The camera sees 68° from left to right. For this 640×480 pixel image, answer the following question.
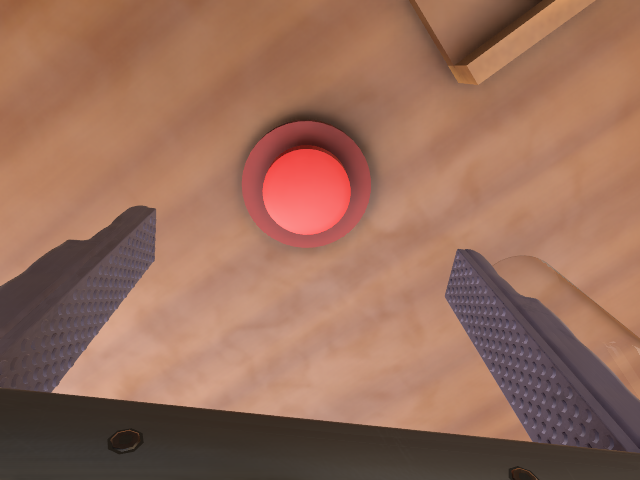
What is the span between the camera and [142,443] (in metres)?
0.067

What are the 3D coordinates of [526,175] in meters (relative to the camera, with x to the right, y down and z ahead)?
(0.133, -0.041, 0.308)

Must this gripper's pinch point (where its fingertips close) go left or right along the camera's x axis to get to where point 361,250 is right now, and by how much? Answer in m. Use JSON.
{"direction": "right", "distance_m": 0.034}

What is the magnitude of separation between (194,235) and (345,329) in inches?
4.89

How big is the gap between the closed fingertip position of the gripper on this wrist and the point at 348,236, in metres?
0.113

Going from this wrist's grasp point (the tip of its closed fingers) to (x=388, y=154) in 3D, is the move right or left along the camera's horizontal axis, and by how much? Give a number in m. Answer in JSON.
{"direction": "right", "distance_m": 0.049}

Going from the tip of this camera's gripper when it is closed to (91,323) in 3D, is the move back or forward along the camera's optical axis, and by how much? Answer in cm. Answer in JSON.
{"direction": "back", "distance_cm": 6.6}

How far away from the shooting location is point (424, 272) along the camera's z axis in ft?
1.079

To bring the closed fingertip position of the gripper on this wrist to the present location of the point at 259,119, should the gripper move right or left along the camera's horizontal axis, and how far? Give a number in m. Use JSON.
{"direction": "left", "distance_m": 0.031}

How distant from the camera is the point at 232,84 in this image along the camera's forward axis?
28.4 cm

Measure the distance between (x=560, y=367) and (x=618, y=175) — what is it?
237 mm

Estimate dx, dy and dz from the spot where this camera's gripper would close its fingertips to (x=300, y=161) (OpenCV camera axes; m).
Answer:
(-0.005, -0.051, 0.066)

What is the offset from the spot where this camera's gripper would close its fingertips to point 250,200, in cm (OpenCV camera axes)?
(-3.7, -3.1, 9.0)

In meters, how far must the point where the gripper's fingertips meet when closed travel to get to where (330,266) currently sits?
0.119

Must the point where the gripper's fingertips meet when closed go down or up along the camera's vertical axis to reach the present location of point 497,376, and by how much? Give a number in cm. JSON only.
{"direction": "down", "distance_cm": 3.9}

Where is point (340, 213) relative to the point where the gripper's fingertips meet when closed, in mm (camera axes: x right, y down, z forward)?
(18, -22, 78)

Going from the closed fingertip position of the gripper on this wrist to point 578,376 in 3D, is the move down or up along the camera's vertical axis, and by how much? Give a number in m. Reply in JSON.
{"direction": "down", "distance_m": 0.029}

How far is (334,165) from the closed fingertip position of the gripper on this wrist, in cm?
8.5

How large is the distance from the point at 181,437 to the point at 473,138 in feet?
0.896

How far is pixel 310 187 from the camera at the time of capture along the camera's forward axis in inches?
11.00
